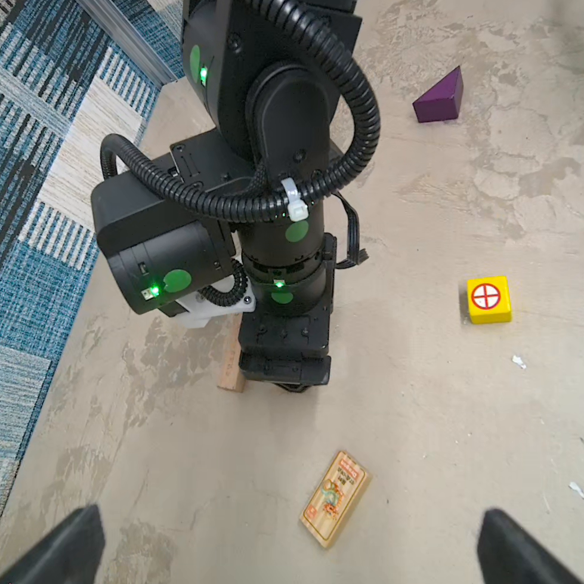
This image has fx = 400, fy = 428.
- Sideways distance, fingertips to the yellow cube seen at column 488, row 298? No need to be exact. Tell me briefly.
- Around 0.16 m to the right.
- Quick check: fingertips to the yellow cube seen at column 488, row 298, along the approach axis, how far? No need to be exact. Tell me briefly.
- The yellow cube seen at column 488, row 298: 0.20 m.
